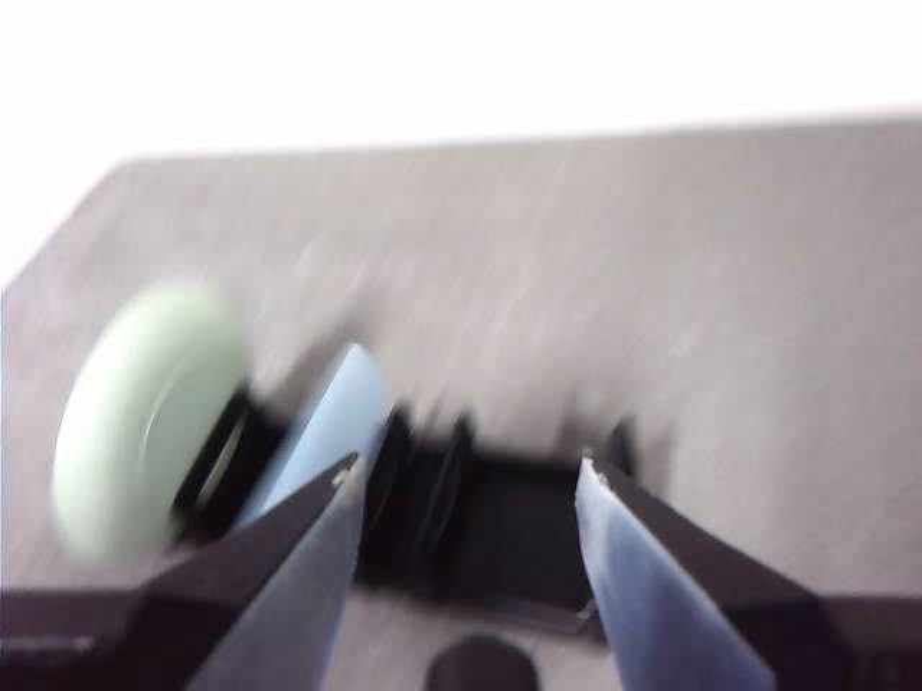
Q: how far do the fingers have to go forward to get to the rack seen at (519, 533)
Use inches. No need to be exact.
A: Around 10 in forward.
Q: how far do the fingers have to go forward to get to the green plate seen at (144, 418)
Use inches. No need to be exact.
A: Around 10 in forward.
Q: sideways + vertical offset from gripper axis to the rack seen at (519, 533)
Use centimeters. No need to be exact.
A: The sideways and vertical offset from the gripper's axis to the rack seen at (519, 533) is 3 cm to the right and 21 cm down.
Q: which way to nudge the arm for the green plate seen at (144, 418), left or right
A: left
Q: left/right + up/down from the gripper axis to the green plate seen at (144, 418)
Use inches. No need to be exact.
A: Go 8 in to the left and 5 in down.
